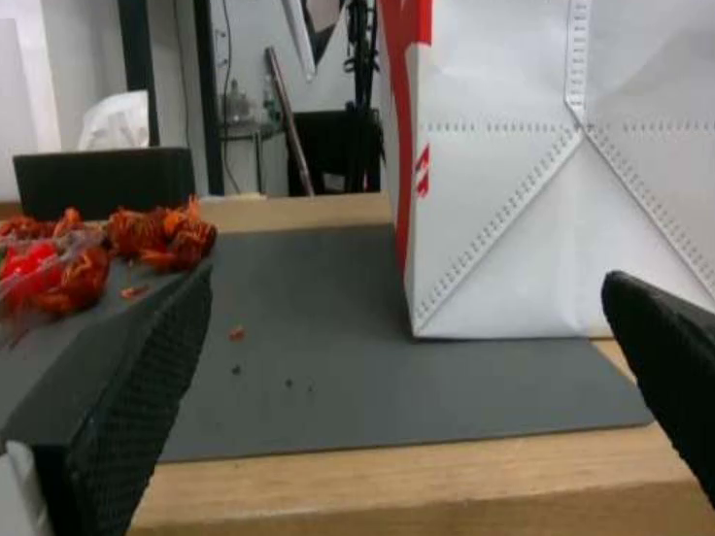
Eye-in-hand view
Compared with the surface at (388, 312), is the bag @ (578, 104) closer to the camera? True or false? -> True
Hey, which is nearer the camera, the surface at (285, 50) or the surface at (530, 139)? -> The surface at (530, 139)
How far is it from the bag @ (578, 104) over to the surface at (384, 399)? -> 16.5 centimeters
Which of the surface at (372, 461) or the surface at (604, 157) is the shorter distance from the camera? -> The surface at (372, 461)
Say whether the surface at (384, 399) sits closer to the lens than the surface at (364, 331) does. True or false? -> True
Straight-line distance, the surface at (388, 312) to the surface at (604, 157)? -> 15.7 centimeters
